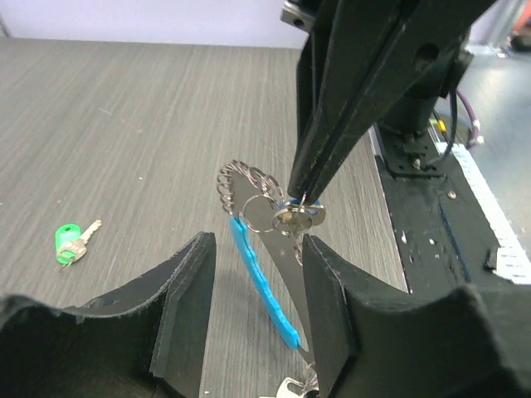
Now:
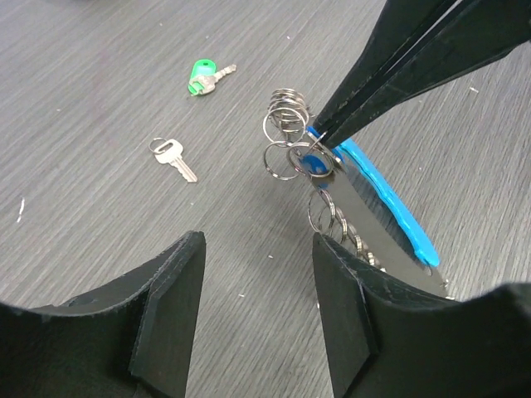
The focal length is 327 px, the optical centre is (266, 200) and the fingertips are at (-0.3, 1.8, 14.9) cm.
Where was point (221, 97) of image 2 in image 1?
[96, 256]
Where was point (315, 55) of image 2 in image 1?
[171, 186]
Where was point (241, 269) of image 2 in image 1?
out of view
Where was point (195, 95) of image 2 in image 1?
[68, 265]
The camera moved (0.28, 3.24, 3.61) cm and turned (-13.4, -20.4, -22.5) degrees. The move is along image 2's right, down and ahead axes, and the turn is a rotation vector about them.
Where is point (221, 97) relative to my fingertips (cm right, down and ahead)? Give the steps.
In image 1: (96, 256)
Lens distortion: small
Without the rotation = (96, 256) rotated by (13.4, 20.4, 22.5) degrees = (229, 137)
Disparity in y = 137 - 97 = 40 px
Pixels from centre = 137 - 200 = -63 px
Depth = (focal length · move down - pixels from centre · move ahead) / disparity = (327 · 3.24 - (-63) · 3.61) / 40 = (1059.48 - (-227.43)) / 40 = 1286.91 / 40 = 32.2 cm
Right of the camera = (x - centre x) · depth / focal length = (221 - 266) · 32.2 / 327 = -4.4 cm
Down from the camera = (y - centre y) · depth / focal length = (97 - 200) · 32.2 / 327 = -10.1 cm
Offset = (right, down, depth) - fingertips = (-4.4, -10.1, 32.2) - (-0.3, 1.8, 14.9) = (-4.1, -11.9, 17.3) cm
Would the fingertips close on that exact spot? no
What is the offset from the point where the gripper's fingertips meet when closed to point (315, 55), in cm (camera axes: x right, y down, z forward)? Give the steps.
In image 1: (171, 186)
Lens distortion: small
Without the rotation = (171, 186) rotated by (13.4, 20.4, 22.5) degrees = (314, 97)
Disparity in y = 97 - 55 = 42 px
Pixels from centre = 97 - 200 = -103 px
Depth = (focal length · move down - pixels from centre · move ahead) / disparity = (327 · 3.24 - (-103) · 3.61) / 42 = (1059.48 - (-371.83)) / 42 = 1431.31 / 42 = 34.1 cm
Right of the camera ≈ 5.2 cm
Down from the camera ≈ -15.2 cm
Offset = (right, down, depth) - fingertips = (5.2, -15.2, 34.1) - (-0.3, 1.8, 14.9) = (5.5, -17.0, 19.2) cm
Would the fingertips close on that exact spot? no
